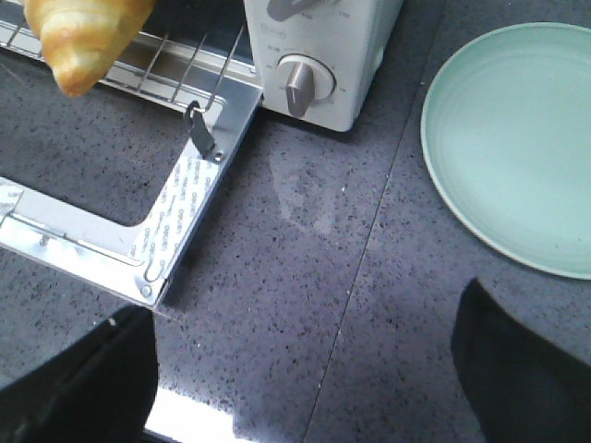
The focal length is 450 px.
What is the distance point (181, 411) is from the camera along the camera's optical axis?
0.279 m

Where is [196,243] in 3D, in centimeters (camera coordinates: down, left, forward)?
(2.2, 6.7, 31.6)

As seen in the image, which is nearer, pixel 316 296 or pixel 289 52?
pixel 289 52

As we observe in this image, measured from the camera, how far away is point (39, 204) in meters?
0.292

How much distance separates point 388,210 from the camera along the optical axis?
32.4cm

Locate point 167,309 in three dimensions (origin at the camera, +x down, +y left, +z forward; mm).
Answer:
(65, 82, 300)

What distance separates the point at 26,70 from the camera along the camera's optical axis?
368mm

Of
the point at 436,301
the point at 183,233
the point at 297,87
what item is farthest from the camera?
the point at 436,301

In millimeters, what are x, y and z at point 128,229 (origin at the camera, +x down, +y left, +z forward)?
(12, 103, 286)

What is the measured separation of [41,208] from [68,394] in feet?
0.813

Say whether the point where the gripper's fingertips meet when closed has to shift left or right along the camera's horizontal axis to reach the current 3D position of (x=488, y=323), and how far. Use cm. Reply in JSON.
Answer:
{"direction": "right", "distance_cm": 3.8}

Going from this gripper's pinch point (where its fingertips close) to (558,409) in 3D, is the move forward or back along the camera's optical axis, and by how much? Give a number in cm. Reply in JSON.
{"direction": "back", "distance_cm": 4.3}

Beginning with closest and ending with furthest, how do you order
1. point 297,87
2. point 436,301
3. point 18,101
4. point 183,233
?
point 297,87 < point 183,233 < point 436,301 < point 18,101

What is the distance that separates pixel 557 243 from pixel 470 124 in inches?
4.05

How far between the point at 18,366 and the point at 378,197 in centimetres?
26.1

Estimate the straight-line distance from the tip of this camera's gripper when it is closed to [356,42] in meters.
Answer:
0.166

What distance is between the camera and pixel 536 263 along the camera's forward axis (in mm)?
282

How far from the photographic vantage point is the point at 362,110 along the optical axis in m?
0.354

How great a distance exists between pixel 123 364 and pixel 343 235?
0.232m

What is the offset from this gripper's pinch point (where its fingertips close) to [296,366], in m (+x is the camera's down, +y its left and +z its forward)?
(0.066, 0.000, 0.171)

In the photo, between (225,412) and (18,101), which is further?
(18,101)

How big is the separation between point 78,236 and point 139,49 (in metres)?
0.137

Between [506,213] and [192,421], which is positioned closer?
[192,421]

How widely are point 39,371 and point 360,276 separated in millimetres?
243

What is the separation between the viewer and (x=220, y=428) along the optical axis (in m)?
0.275

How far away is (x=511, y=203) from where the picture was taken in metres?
0.320

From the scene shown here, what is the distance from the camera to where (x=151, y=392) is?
0.374 feet
